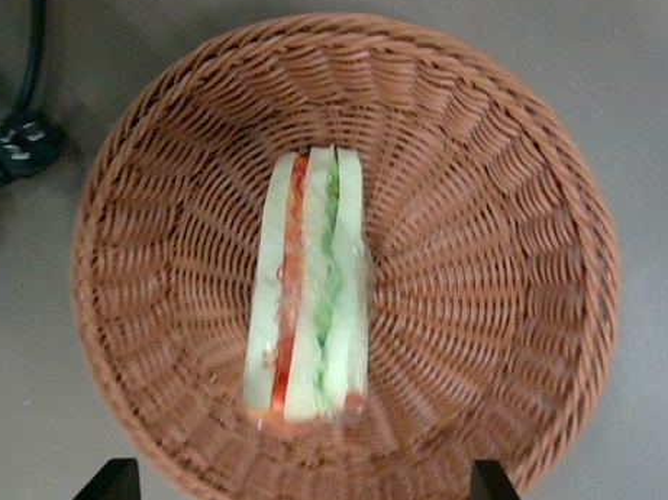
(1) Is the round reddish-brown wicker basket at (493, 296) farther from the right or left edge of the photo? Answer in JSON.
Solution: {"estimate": "left"}
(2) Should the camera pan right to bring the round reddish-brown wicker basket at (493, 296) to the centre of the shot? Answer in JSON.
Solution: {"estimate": "yes"}
